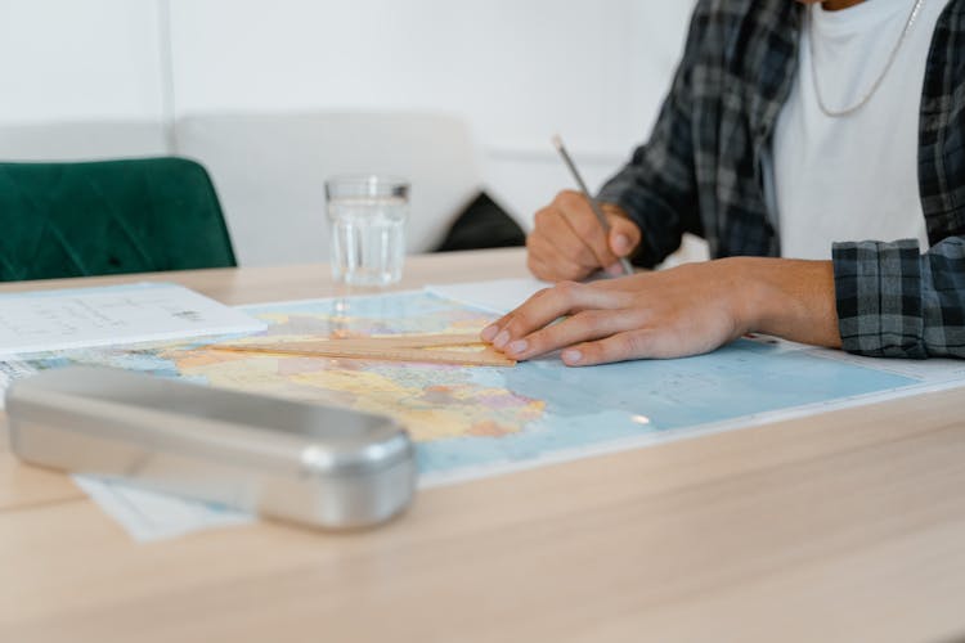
How much distance separates the camera from the wooden ruler at (386,349)?
The wooden ruler at (386,349) lies at roughly 98.8 centimetres from the camera.
the metal pencil case at (215,444) vs the drinking glass, which is further away
In this photo, of the metal pencil case at (215,444) and the drinking glass, the more distant one is the drinking glass.
What's the camera's distance to the pencil?
Seen from the camera, the pencil lies at a depth of 132.7 centimetres.
